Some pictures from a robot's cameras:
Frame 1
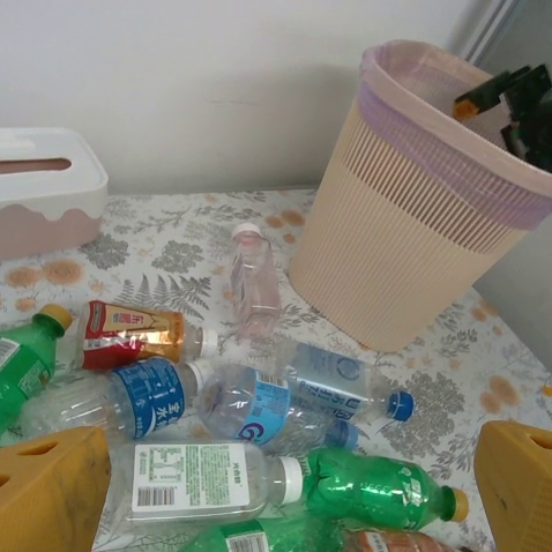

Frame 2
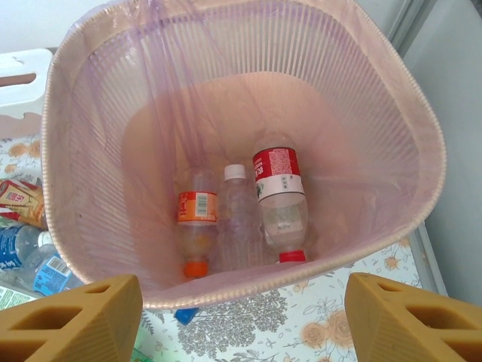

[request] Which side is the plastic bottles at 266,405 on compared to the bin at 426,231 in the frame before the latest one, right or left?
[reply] left
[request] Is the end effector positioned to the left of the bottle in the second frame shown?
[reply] yes
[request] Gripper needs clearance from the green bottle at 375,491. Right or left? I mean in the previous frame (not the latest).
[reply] left
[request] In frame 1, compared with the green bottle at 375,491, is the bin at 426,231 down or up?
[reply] up
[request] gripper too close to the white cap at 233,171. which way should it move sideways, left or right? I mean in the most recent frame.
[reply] right
